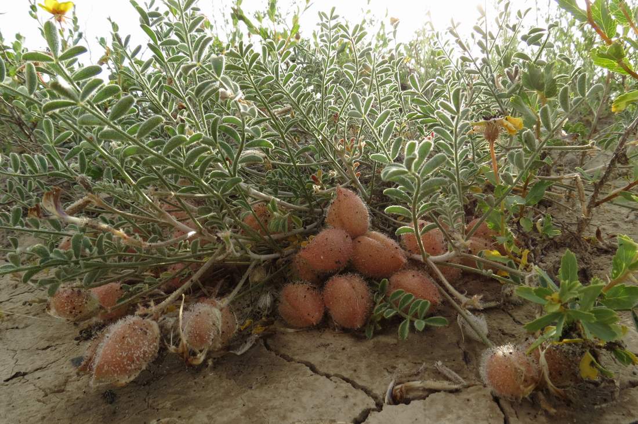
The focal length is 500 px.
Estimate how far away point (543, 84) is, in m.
0.23
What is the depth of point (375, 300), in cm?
25.7
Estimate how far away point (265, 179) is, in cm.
32.4
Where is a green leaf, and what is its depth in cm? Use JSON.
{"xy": [608, 61], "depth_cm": 21.2}
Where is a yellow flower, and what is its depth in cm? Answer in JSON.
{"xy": [497, 126], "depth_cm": 21.9}
